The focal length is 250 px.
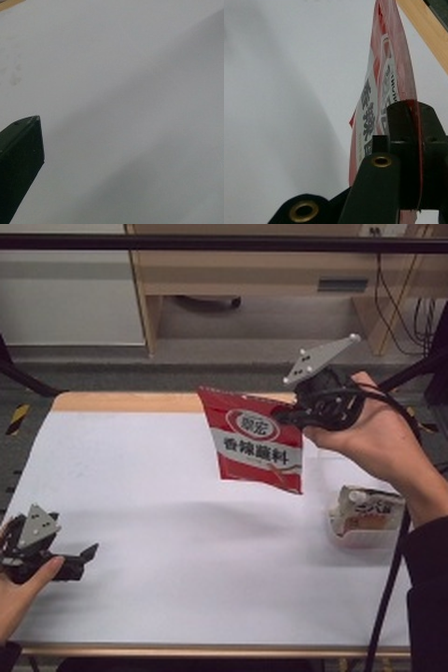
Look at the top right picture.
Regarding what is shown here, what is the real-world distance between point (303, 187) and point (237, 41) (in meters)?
0.260

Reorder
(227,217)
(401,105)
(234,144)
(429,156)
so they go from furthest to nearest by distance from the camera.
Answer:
(234,144), (227,217), (401,105), (429,156)

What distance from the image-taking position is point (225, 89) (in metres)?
0.399

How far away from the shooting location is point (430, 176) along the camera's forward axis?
0.248ft

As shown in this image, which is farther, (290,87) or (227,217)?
(290,87)

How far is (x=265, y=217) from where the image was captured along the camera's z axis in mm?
327

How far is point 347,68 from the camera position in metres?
0.428

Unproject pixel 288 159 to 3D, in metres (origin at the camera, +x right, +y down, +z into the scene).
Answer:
(-0.062, 0.065, 0.357)

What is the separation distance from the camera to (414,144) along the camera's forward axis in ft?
0.254

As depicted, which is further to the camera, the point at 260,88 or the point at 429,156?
the point at 260,88

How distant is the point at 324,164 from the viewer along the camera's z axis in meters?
0.356

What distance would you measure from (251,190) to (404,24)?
393 mm

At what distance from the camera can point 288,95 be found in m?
0.400

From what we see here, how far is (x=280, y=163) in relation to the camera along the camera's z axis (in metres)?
0.355

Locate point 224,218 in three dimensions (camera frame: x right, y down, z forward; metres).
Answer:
(-0.128, 0.126, 0.326)

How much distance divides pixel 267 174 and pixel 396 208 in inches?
12.46

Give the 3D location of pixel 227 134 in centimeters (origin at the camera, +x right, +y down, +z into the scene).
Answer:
(-14.2, 3.0, 37.0)

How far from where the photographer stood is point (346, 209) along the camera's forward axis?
0.055m

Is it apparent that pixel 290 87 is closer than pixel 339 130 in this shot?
No

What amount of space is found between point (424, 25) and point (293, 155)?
1.254ft

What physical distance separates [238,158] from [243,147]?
0.052ft

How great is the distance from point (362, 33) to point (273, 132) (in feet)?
0.791

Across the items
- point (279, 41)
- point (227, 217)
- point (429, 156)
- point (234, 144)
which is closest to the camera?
point (429, 156)
